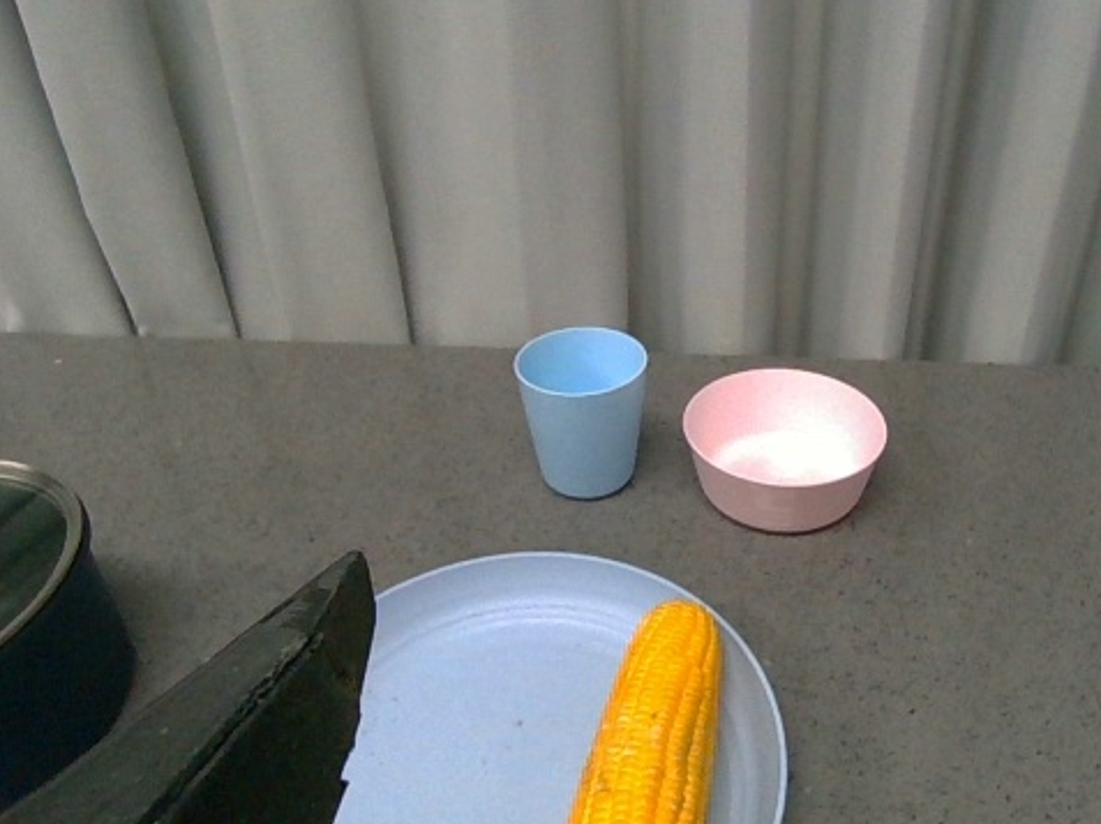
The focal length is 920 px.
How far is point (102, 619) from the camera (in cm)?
42.6
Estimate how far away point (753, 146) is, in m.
0.631
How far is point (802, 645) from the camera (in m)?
0.455
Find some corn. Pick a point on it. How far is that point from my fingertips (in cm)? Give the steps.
Where the fingertips would meet: at (728, 575), depth ≈ 10.0 cm
Corn: at (638, 760), depth ≈ 34.1 cm
Forward = object depth - fingertip depth = 34.1 - 10.0 = 24.1 cm
Right of the fingertips ≈ -1.5 cm
Down from the fingertips ≈ 12.3 cm
Distance = √(forward² + right² + down²) = √(24.1² + (-1.5)² + 12.3²) = 27.1 cm
